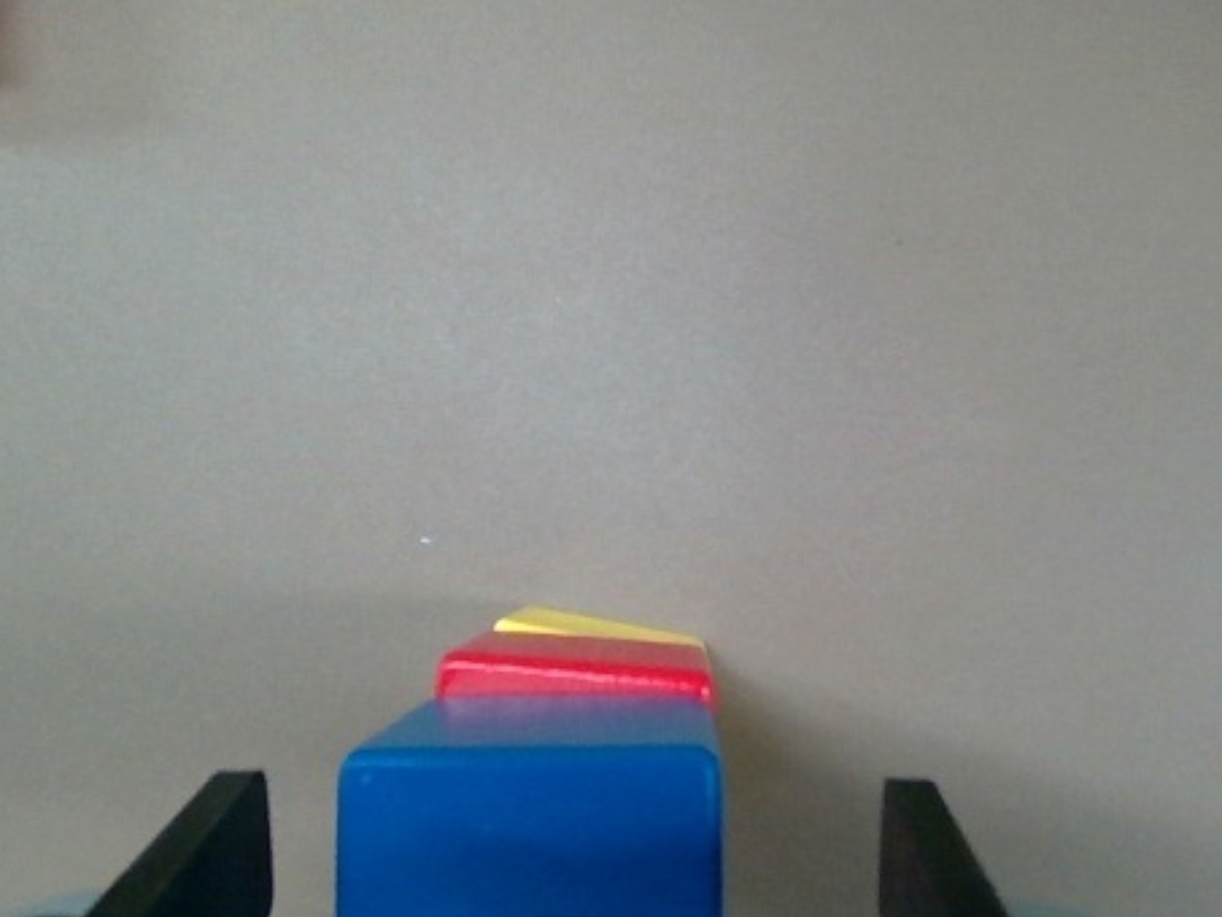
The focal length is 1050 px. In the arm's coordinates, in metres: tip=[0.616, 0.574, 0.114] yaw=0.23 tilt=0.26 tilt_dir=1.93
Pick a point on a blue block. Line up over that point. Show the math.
Blue block: pixel (535, 891)
Spot straight below the gripper: (588, 804)
Error right in the picture ≈ -0.006 m
Error up in the picture ≈ -0.007 m
Picture right, in the arm's axes = (cos(yaw), sin(yaw)) = (cos(0.23), sin(0.23)) = (0.974, 0.228)
Picture up, in the arm's axes = (-sin(yaw), cos(yaw)) = (-0.228, 0.974)
Move = error right * picture right + error up * picture up = -0.006 * (0.974, 0.228) + (-0.007) * (-0.228, 0.974) = (-0.004, -0.008) m
Target = tip + move = (0.616, 0.574) + (-0.004, -0.008) = (0.612, 0.566) m
Length of the move = sqrt((-0.004)^2 + (-0.008)^2) = 0.009 m
Lined up before the move (within 0.02 m)? 0.009 < 0.02, so yes
